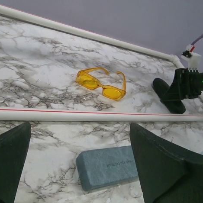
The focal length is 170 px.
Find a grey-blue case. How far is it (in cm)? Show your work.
Pixel: (110, 165)
Opposite edges: (102, 148), (110, 185)
Size in the image = √((110 - 102)² + (185 - 148)²) = 38 px
Real size ≈ 6.9 cm
Distance from the camera = focal length × real size / size in the image = 170 × 6.9 / 38 = 30.9 cm
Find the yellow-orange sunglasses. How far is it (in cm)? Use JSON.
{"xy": [100, 85], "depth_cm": 46.5}
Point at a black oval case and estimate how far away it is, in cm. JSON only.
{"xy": [160, 86], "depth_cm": 62.8}
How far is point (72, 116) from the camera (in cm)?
37.0
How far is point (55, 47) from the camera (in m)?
0.536
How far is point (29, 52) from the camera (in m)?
0.471
